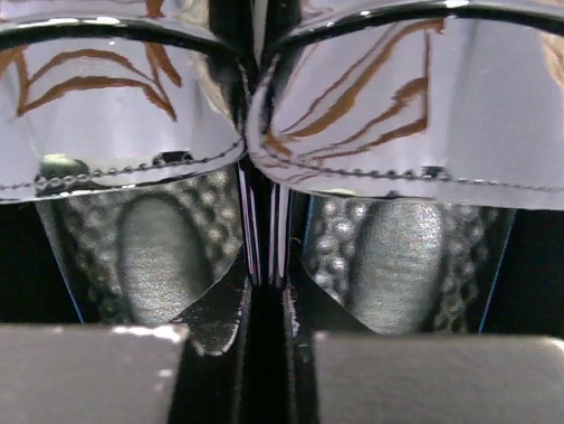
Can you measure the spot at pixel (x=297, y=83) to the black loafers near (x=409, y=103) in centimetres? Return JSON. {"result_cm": 2.1}
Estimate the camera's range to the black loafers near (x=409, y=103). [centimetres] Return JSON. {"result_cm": 7.5}
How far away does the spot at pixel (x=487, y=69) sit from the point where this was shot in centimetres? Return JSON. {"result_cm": 7.8}
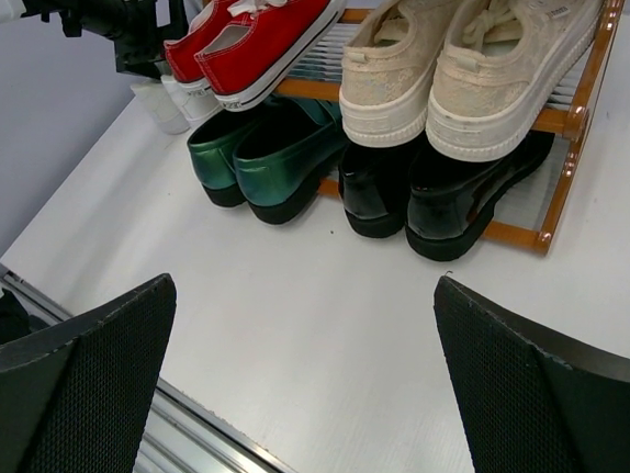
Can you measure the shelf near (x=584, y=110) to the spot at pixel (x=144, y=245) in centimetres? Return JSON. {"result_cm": 58.8}
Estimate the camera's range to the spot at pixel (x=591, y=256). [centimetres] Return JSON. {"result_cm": 43.5}
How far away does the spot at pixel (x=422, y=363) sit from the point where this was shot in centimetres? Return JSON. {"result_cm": 44.0}
